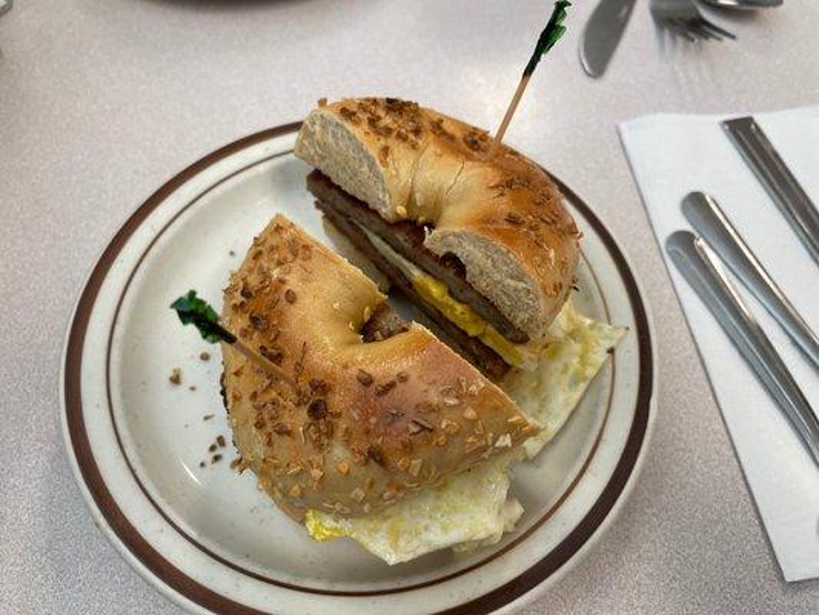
<question>Not the length, the width: how wide is the onion bagel at pixel [346, 386]? Roughly is fine.</question>
<answer>114 millimeters</answer>
<question>Order the onion bagel at pixel [346, 386] and the wooden toothpick at pixel [218, 332] by distance to the camera: which is closest?</question>
<answer>the wooden toothpick</answer>
